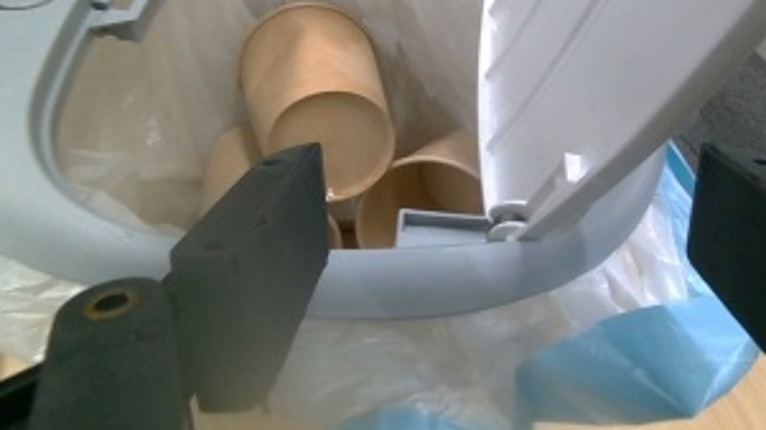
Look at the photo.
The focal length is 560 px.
<question>How wide do my fingers need to spread to hold the brown paper cup located at (309, 64)?
A: 2.3 inches B: 3.4 inches C: 7.3 inches D: 5.0 inches</question>
<answer>A</answer>
<question>Need depth of the brown paper cup located at (309, 64) from the camera.
A: 17.9 inches B: 9.1 inches</question>
<answer>B</answer>
